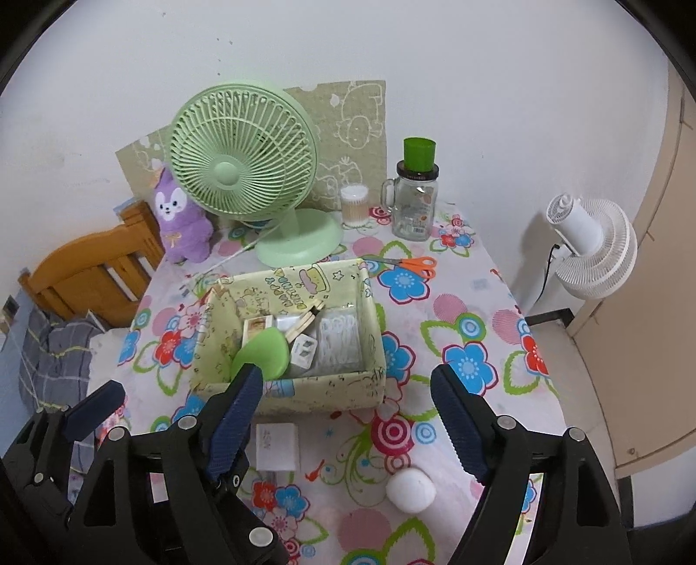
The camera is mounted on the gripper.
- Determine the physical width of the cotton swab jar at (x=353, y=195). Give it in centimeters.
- 5.1 centimeters
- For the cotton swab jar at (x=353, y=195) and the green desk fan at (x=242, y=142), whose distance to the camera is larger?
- the cotton swab jar
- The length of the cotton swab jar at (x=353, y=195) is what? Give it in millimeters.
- 85 millimeters
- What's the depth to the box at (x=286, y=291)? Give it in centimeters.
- 34.2 centimeters
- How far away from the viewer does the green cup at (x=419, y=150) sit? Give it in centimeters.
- 35.6 centimeters
